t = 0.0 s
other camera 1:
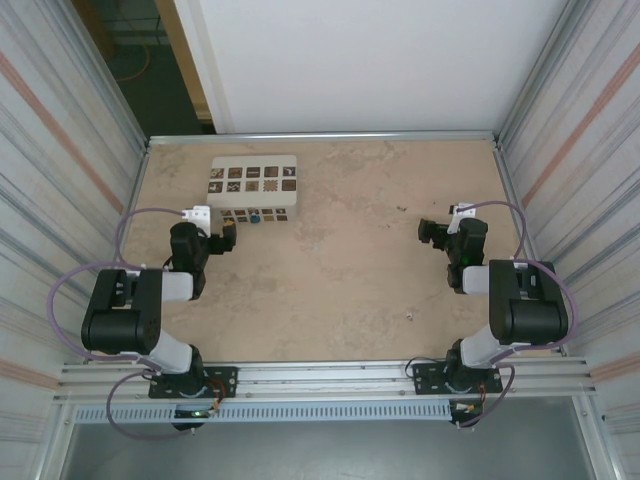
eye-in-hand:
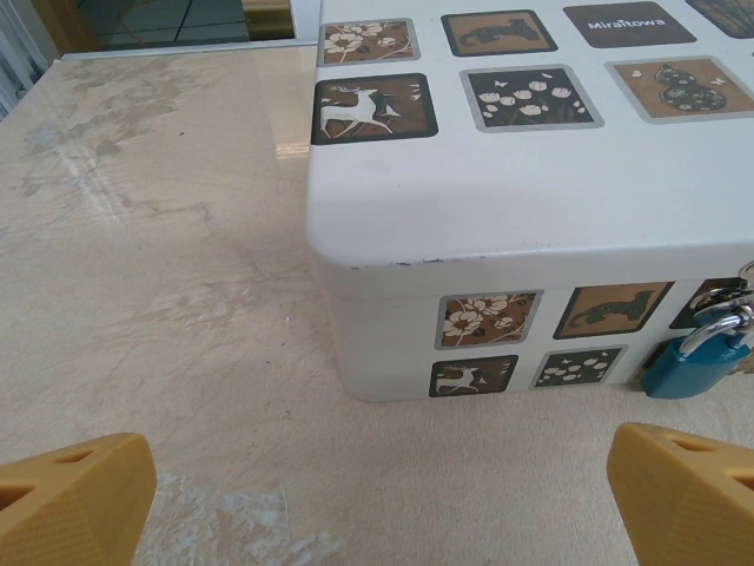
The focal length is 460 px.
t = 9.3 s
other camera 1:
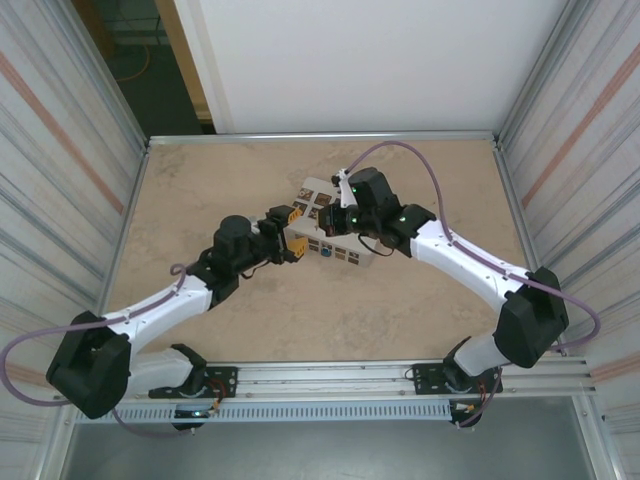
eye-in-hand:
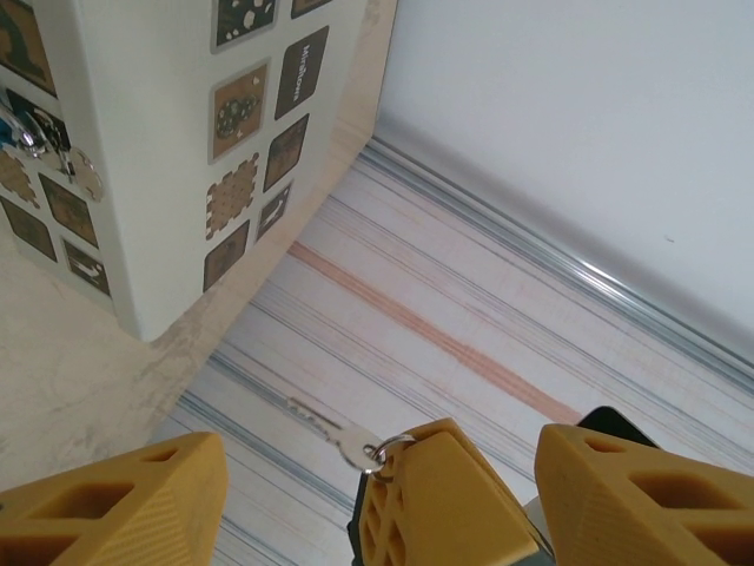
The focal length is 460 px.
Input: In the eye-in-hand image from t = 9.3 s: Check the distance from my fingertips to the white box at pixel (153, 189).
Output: 13.5 cm
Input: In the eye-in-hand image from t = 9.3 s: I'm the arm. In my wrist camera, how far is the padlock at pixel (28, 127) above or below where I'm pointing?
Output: 5.1 cm up
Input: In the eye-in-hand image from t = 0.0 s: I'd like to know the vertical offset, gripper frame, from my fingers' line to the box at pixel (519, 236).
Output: 3.2 cm up
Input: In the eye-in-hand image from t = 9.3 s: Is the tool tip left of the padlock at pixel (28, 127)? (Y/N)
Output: N
